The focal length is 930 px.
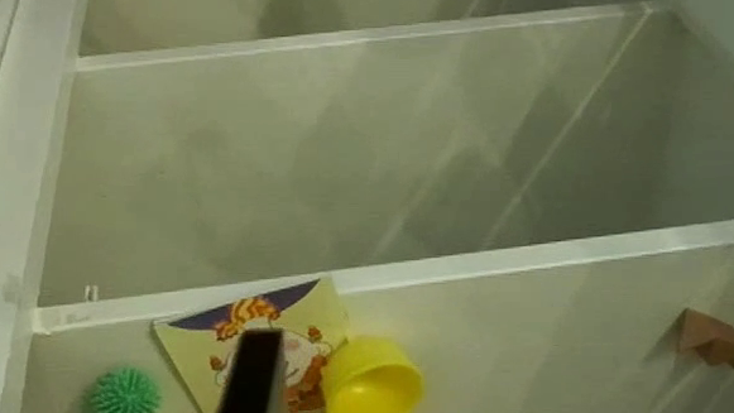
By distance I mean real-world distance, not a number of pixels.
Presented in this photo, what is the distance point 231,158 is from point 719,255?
0.41 m

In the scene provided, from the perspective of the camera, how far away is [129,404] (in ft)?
1.70

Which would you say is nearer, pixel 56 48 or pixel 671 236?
pixel 671 236

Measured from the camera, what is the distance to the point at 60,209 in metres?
0.81

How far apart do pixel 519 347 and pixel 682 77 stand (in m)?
0.35

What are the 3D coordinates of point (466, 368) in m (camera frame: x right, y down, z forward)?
(0.063, 0.102, 0.580)

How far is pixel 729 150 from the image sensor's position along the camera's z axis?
748 millimetres

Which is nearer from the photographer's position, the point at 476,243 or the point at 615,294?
the point at 615,294

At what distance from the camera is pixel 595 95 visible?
815 millimetres

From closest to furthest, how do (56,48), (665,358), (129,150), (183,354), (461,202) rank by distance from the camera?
(183,354)
(665,358)
(56,48)
(129,150)
(461,202)

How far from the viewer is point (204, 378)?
0.54m

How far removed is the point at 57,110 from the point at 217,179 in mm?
192

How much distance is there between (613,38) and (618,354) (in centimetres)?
30.4

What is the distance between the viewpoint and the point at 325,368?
0.54m

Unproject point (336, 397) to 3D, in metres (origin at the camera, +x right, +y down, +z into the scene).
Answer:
(-0.017, 0.108, 0.522)

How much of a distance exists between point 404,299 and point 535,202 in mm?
377

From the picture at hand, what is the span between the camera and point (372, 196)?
845 millimetres

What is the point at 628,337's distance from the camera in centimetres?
58.5

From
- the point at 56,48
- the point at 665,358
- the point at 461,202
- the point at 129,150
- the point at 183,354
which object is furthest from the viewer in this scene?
the point at 461,202

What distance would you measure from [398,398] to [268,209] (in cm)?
33.5

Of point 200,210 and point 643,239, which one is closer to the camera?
point 643,239

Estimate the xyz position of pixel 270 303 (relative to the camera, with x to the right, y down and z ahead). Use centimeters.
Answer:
(-5.3, 5.4, 51.3)

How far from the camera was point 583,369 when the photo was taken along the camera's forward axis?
0.60 meters
